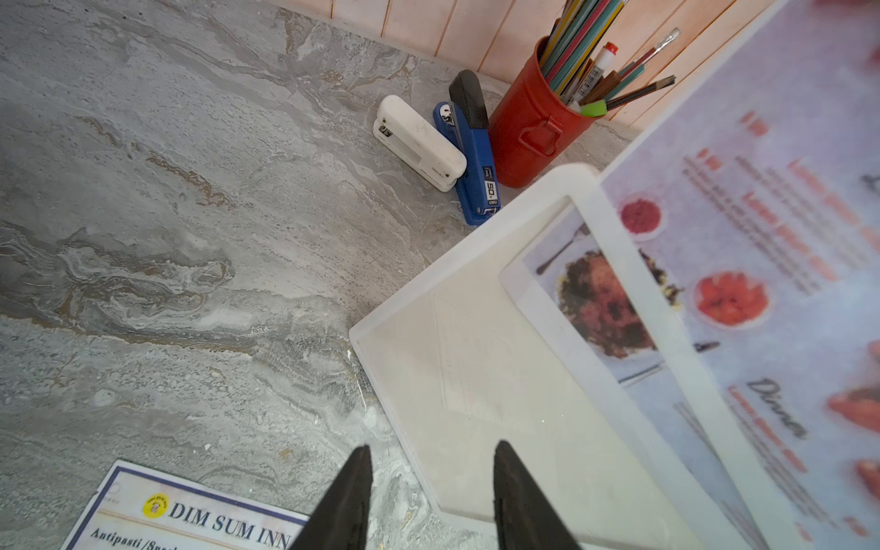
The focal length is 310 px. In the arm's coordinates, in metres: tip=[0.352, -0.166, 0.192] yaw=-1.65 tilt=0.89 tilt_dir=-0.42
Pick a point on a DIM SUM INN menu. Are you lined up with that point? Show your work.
DIM SUM INN menu: at (744, 193)
Spot straight below the gripper: (350, 422)
Gap right in the image ≈ 0.061 m
Gap up in the image ≈ 0.062 m
Image right, in the arm's axes = (cos(yaw), sin(yaw)) = (cos(-1.65), sin(-1.65)) = (-0.079, -0.997)
Image up, in the arm's axes = (-sin(yaw), cos(yaw)) = (0.997, -0.079)
Move = gap right × image right + gap up × image up = 0.061 × (-0.079, -0.997) + 0.062 × (0.997, -0.079) = (0.057, -0.066) m
Target = tip + move = (0.352, -0.166) + (0.057, -0.066) = (0.409, -0.232) m
Length of the move = √(0.057² + (-0.066)²) = 0.087 m
Lined up (within 0.02 m)? 0.087 ≥ 0.02, so no
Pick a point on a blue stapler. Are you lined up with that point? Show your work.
Blue stapler: at (459, 117)
Spot straight below the gripper: (350, 422)
Gap right in the image ≈ 0.084 m
Gap up in the image ≈ 0.285 m
Image right, in the arm's axes = (cos(yaw), sin(yaw)) = (cos(-1.65), sin(-1.65)) = (-0.079, -0.997)
Image up, in the arm's axes = (-sin(yaw), cos(yaw)) = (0.997, -0.079)
Move = gap right × image right + gap up × image up = 0.084 × (-0.079, -0.997) + 0.285 × (0.997, -0.079) = (0.278, -0.106) m
Target = tip + move = (0.352, -0.166) + (0.278, -0.106) = (0.630, -0.272) m
Length of the move = √(0.278² + (-0.106)²) = 0.298 m
Lined up (within 0.02 m)? 0.298 ≥ 0.02, so no
